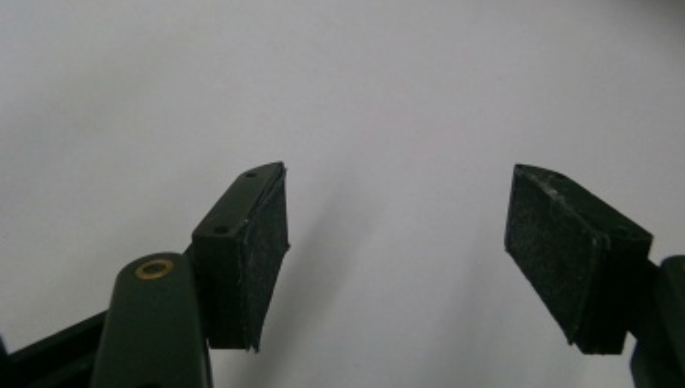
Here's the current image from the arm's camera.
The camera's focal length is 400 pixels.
Of point x=641, y=355 and point x=392, y=346, the more remote from the camera is point x=392, y=346.
Looking through the camera, point x=469, y=261 is about 15.8 centimeters away.
Of point x=599, y=8 and point x=588, y=202, nearest the camera position is point x=588, y=202.
Between point x=558, y=198 and point x=643, y=47, the greater distance from the camera belongs to point x=643, y=47.
The direct distance between point x=643, y=47 and point x=392, y=346 works out to 23.3 centimeters.
The straight-line distance between point x=469, y=261 and point x=588, y=202 is 8.3 centimeters.
The distance from point x=558, y=198 to point x=641, y=355 is 3.1 centimeters.
